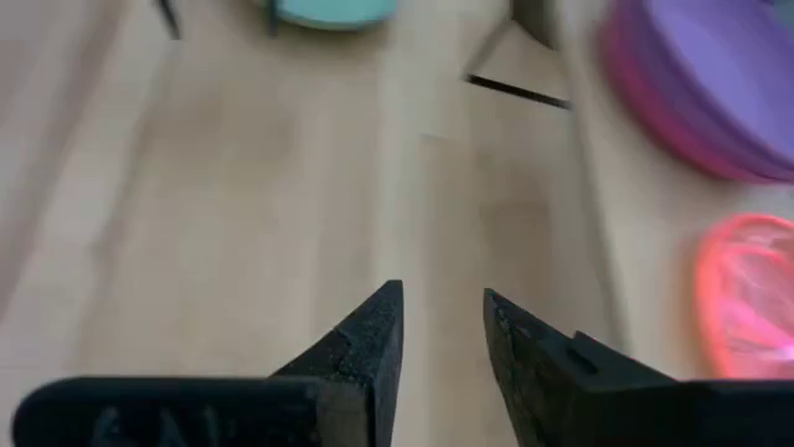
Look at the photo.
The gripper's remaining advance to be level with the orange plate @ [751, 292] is 106 mm.
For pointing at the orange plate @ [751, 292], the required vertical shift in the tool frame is down.
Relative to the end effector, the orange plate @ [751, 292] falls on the right.
